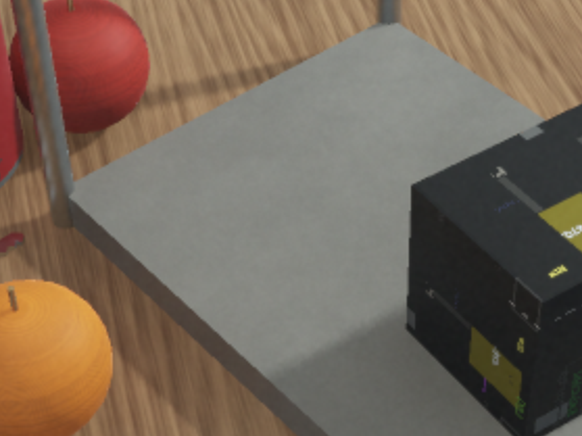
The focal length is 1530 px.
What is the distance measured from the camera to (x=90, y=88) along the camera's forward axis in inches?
25.32

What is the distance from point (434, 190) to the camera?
51.1 cm

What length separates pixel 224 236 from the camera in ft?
1.977

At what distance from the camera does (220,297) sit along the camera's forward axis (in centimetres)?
57.8

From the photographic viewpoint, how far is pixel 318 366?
21.71 inches

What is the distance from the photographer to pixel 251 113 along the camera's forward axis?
2.161ft

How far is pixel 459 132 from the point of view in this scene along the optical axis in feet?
2.117
